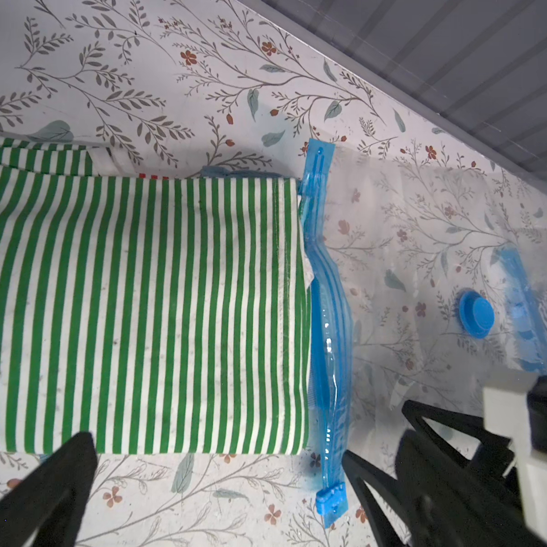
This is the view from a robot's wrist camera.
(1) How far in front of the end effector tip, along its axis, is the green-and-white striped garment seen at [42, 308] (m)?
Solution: Approx. 0.088m
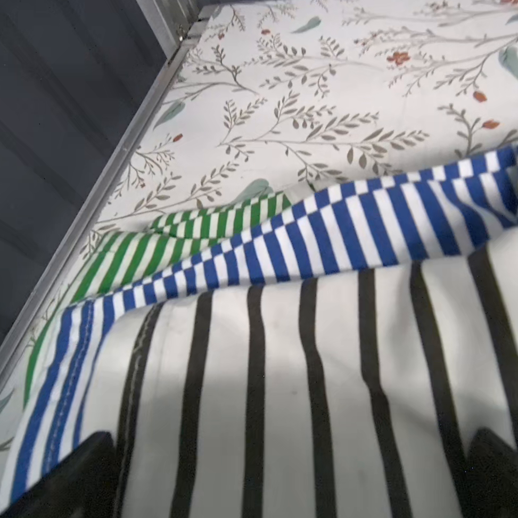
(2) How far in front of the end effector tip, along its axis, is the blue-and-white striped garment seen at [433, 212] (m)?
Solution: Approx. 0.055m
